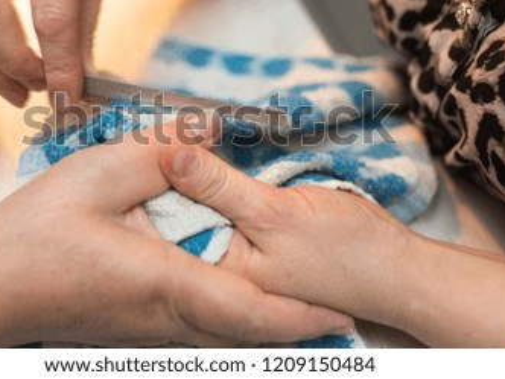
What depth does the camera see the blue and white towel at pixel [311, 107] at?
67.0 centimeters.
